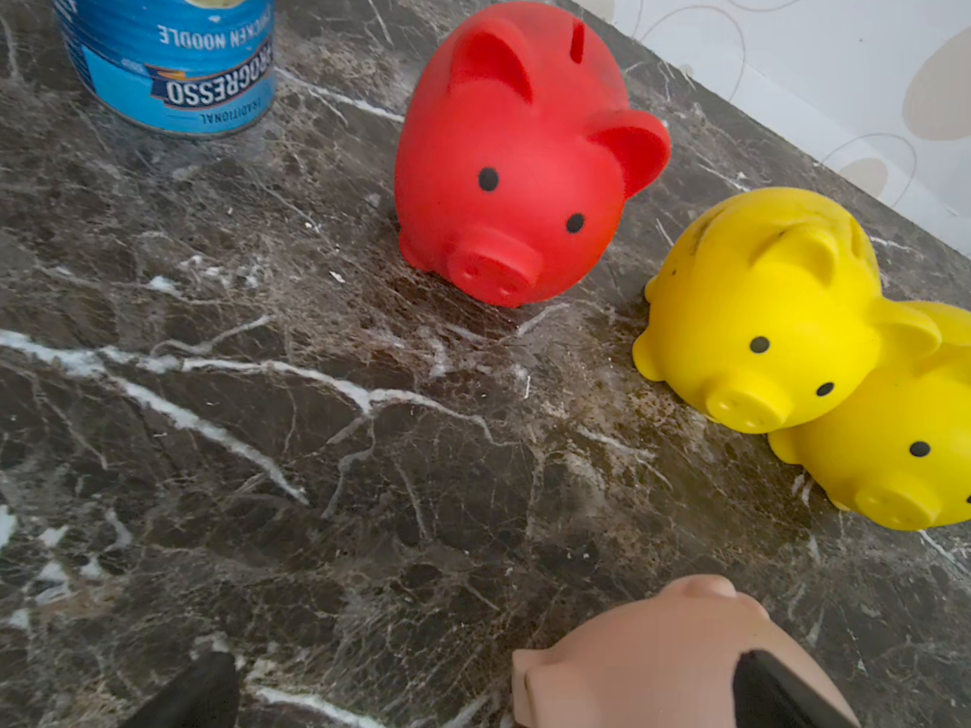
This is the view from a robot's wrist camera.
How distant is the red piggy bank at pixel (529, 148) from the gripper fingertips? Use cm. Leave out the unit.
15.4
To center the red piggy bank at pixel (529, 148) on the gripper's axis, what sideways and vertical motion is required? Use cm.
right 1.7 / up 8.3
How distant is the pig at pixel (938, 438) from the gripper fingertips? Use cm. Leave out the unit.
25.0
